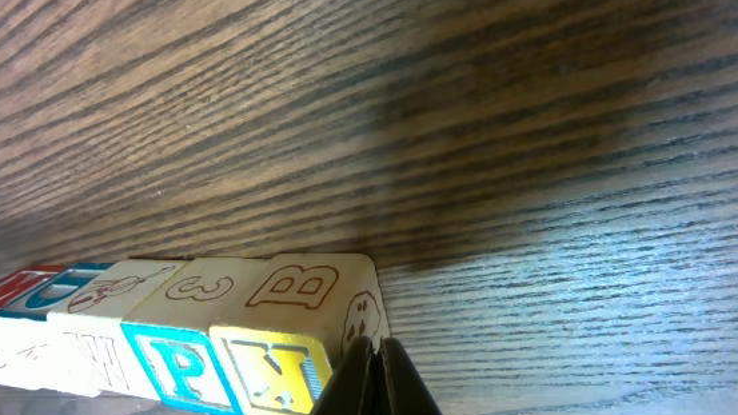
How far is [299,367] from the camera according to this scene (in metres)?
0.094

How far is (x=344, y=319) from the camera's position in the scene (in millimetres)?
96

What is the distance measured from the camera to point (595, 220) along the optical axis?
0.088m

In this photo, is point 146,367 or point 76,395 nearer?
point 146,367

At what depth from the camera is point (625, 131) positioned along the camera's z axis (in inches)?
3.08

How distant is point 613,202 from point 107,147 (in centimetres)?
13.2

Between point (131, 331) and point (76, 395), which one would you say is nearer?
point (131, 331)

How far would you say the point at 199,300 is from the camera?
11.1 cm

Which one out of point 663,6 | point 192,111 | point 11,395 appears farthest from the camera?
point 11,395

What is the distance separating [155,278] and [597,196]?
0.119 metres

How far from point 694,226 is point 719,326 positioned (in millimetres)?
25

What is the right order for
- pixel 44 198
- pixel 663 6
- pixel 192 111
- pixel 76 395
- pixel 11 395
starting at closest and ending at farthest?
pixel 663 6, pixel 192 111, pixel 44 198, pixel 76 395, pixel 11 395

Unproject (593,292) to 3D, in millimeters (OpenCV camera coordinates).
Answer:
(50, 19, 95)

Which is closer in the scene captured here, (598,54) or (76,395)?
(598,54)

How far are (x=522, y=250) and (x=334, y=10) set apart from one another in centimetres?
6.5

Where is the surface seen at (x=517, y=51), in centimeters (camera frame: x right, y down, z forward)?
(2.7, -2.9, 7.8)

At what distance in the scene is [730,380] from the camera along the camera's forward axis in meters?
0.093

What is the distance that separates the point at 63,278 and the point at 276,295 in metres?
0.095

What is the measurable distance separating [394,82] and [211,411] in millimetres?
98

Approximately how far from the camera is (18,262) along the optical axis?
17.4 cm

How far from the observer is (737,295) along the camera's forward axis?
0.085 metres

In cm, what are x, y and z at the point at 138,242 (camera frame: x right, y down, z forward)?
(-7.5, 1.1, 14.1)

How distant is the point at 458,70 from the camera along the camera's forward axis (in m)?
0.083
